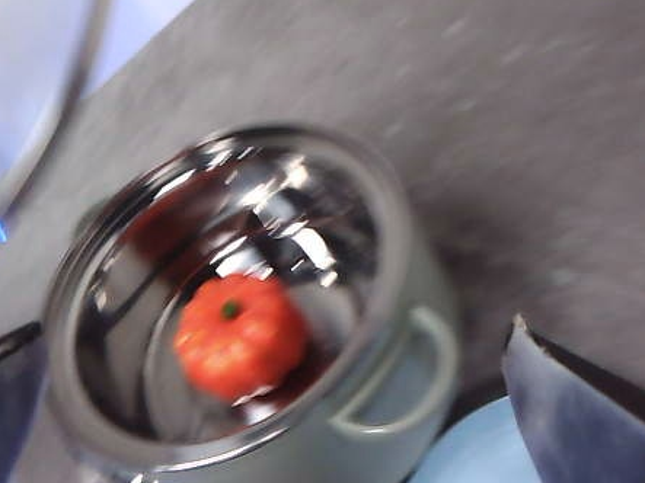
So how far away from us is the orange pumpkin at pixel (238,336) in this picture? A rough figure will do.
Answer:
0.38 metres.
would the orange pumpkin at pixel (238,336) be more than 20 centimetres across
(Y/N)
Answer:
N.
